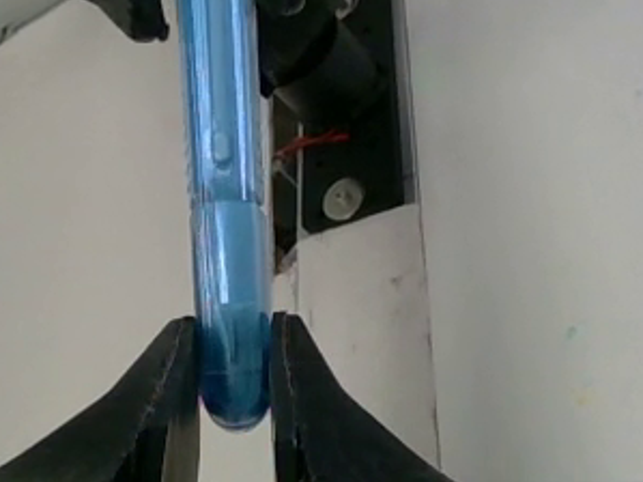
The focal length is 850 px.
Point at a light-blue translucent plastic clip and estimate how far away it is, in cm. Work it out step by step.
Pixel: (233, 280)
Edges: (189, 179), (262, 175)
Apparent span = sqrt((262 - 189)**2 + (179 - 175)**2) = 73 px
Real span ~ 1.3 cm
Depth = focal length * real span / apparent span = 850 * 1.3 / 73 = 15.1 cm
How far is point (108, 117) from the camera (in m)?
0.77
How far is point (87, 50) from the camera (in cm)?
85.0
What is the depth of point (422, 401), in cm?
44.5
